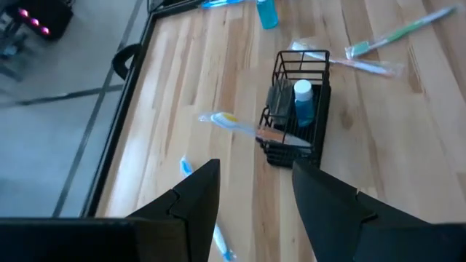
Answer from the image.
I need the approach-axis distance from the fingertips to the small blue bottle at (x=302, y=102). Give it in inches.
9.0 in
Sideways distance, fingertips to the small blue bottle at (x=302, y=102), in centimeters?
8.4 cm to the right
